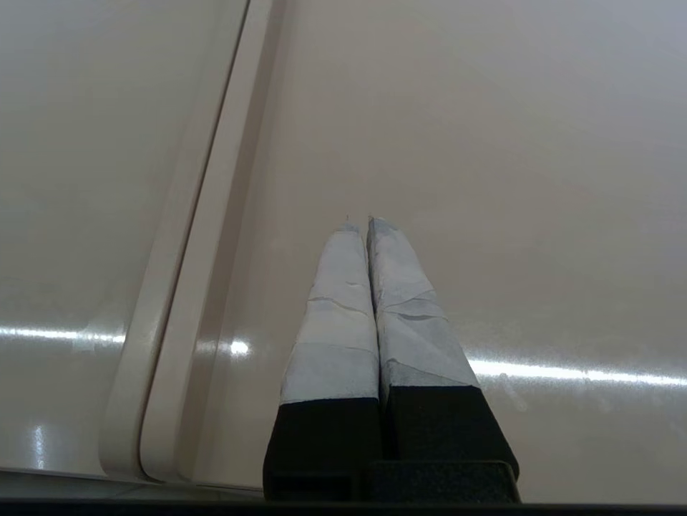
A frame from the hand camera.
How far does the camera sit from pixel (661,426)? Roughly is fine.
Pixel (661,426) sits about 8 inches away.
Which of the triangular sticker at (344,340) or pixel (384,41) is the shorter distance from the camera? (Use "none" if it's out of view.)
none
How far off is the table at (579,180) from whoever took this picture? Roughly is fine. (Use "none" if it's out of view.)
The table at (579,180) sits about 10 inches away.
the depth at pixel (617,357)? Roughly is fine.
That's 9 inches.
